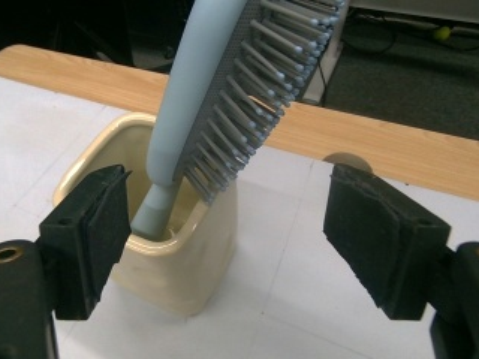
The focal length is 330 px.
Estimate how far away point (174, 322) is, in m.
0.226
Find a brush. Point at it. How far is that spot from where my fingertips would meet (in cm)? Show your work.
Where the fingertips would meet: at (227, 198), depth ≈ 11.2 cm
Brush: at (253, 42), depth ≈ 10.2 cm
Forward = object depth − fingertip depth = 10.2 − 11.2 = -1.0 cm
Right of the fingertips ≈ 0.8 cm
Down from the fingertips ≈ -5.0 cm
Distance = √(forward² + right² + down²) = √((-1.0)² + 0.8² + (-5.0)²) = 5.2 cm
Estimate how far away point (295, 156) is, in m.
0.310
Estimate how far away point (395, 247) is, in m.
0.072
